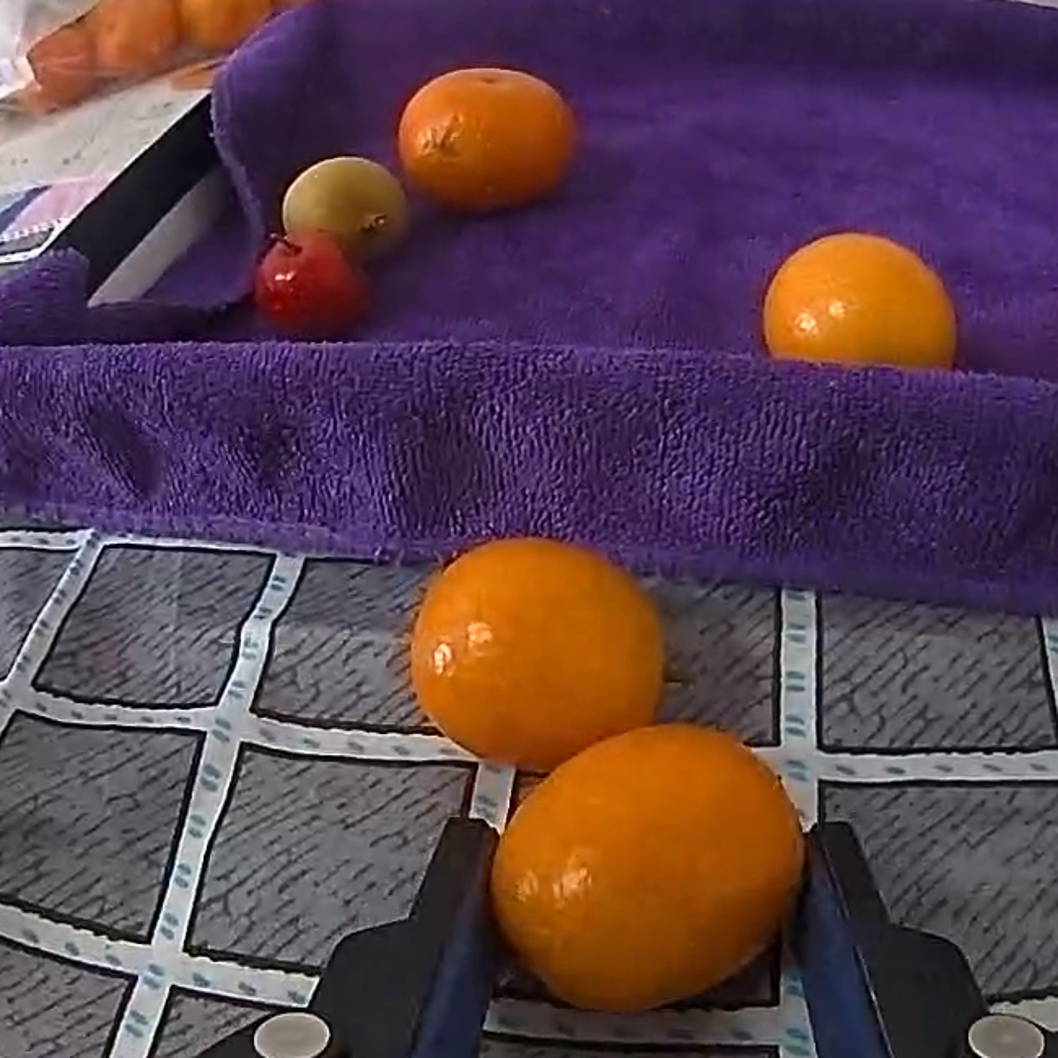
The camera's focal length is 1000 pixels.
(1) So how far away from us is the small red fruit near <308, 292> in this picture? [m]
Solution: 0.186m
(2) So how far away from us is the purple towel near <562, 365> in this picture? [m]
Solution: 0.135m
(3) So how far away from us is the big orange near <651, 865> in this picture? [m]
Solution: 0.099m
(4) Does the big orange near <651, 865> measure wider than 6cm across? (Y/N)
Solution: N
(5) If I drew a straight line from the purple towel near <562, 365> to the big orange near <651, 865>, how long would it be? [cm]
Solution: 7.0cm
